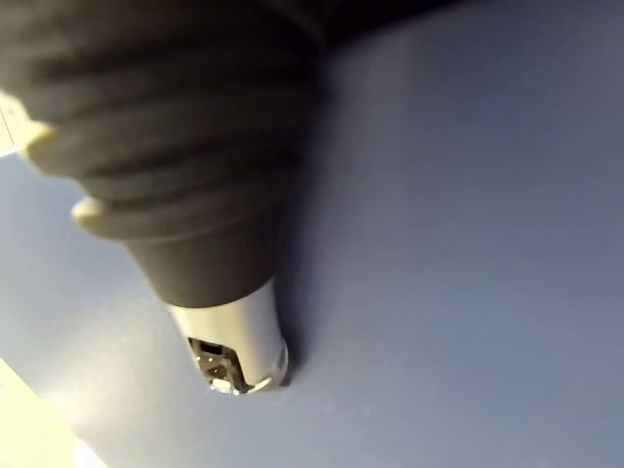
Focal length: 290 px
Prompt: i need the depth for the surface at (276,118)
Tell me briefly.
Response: The surface at (276,118) lies at roughly 69mm from the camera.

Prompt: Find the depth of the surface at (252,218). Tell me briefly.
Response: The surface at (252,218) is at a depth of 80mm.

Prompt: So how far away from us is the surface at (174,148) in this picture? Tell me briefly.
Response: The depth of the surface at (174,148) is 64mm.

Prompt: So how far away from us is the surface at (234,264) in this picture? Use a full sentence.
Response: The image puts the surface at (234,264) at a depth of 85mm.

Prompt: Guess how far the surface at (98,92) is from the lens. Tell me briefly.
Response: Measured from the camera, the surface at (98,92) is 58mm away.

